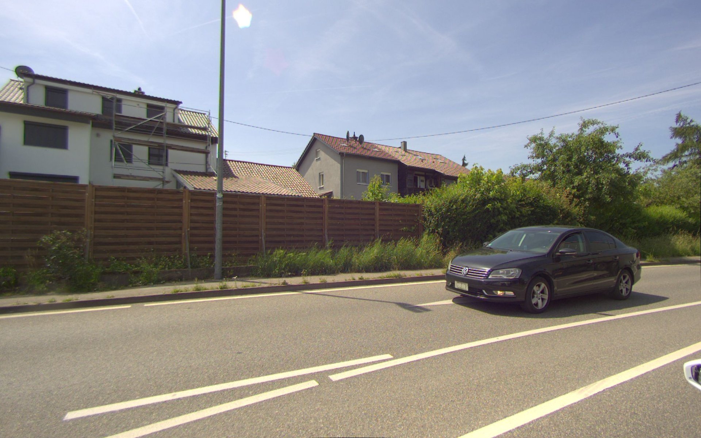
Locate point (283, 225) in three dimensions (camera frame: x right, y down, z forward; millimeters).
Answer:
(-1922, 86, 9940)

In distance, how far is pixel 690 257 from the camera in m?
15.6

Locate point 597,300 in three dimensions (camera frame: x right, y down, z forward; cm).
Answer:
(473, 146, 697)

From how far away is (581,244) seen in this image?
25.1 ft

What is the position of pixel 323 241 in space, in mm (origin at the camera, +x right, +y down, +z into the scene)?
(-837, 537, 10245)

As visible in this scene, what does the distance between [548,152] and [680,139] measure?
92.2 ft

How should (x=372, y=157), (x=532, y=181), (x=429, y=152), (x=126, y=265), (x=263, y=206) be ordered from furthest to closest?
(x=429, y=152), (x=372, y=157), (x=532, y=181), (x=263, y=206), (x=126, y=265)

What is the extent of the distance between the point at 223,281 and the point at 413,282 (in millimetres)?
4247

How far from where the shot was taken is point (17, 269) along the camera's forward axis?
6866 mm

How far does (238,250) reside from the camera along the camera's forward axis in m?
9.24

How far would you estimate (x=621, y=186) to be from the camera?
1574cm

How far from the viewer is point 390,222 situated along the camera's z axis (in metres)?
12.0

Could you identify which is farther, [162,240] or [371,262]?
[371,262]

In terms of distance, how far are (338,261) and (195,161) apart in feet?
59.2

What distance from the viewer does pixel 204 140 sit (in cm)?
2436

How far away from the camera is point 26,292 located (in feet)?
21.5

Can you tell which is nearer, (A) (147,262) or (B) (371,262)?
(A) (147,262)

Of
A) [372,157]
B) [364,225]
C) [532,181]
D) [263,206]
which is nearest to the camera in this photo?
[263,206]

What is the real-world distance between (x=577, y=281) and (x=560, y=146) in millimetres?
13104

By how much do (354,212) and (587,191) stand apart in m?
11.2

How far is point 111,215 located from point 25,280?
184cm

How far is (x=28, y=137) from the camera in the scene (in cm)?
1784

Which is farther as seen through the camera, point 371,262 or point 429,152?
point 429,152
